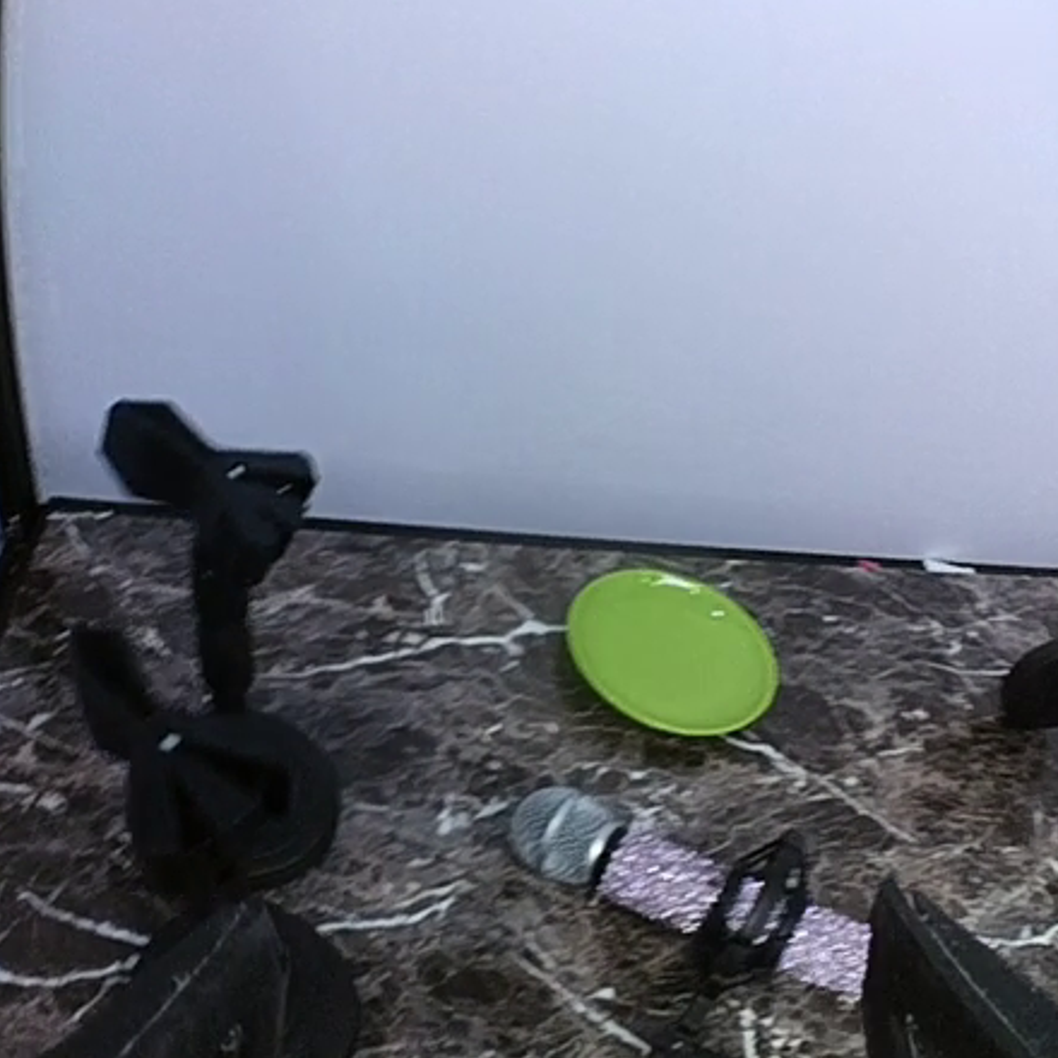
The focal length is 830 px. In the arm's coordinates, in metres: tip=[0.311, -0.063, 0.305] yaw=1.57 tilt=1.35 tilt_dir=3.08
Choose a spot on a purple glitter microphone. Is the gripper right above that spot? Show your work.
Purple glitter microphone: at (571, 840)
Where the gripper would land: below the image
Error right in the image ≈ 0.069 m
Error up in the image ≈ 0.174 m
Image right, in the arm's axes = (cos(yaw), sin(yaw)) = (cos(1.57), sin(1.57)) = (0.001, 1.000)
Image up, in the arm's axes = (-sin(yaw), cos(yaw)) = (-1.000, 0.001)
Move = error right × image right + error up × image up = 0.069 × (0.001, 1.000) + 0.174 × (-1.000, 0.001) = (-0.174, 0.069) m
Goal = tip + move = (0.311, -0.063) + (-0.174, 0.069) = (0.137, 0.006) m
Length of the move = √((-0.174)² + 0.069²) = 0.187 m
Lined up (within 0.02 m)? 0.187 ≥ 0.02, so no
